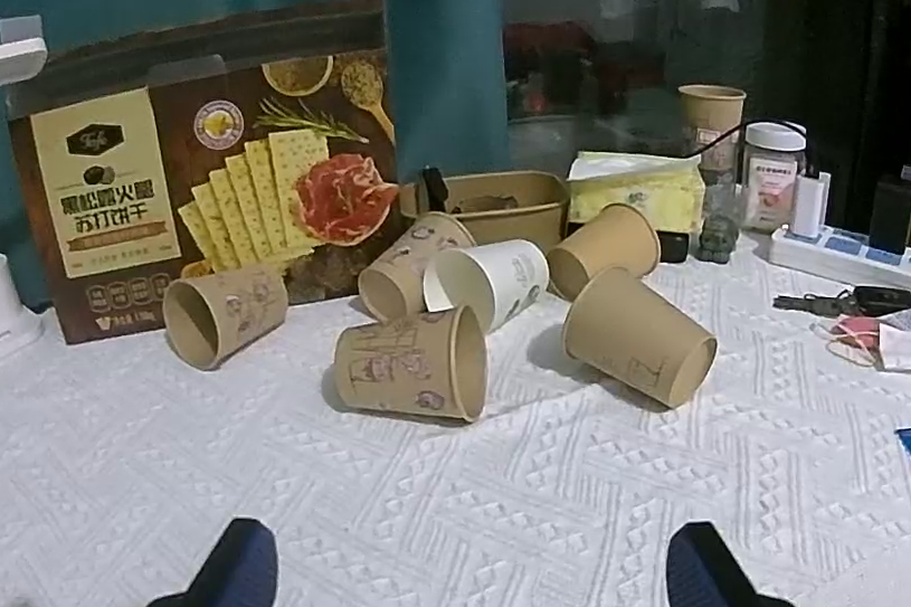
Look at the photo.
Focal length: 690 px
If a divider were set up midway between the plain brown cup at (643, 337) and the white cup at (486, 281), which compartment would the plain brown cup at (643, 337) end up in, from the camera's view: left or right?
right
If columns are counted from the image's right edge, is the printed paper cup at (414, 364)'s column number minus the plain brown cup at (643, 337)'s negative or positive?
positive
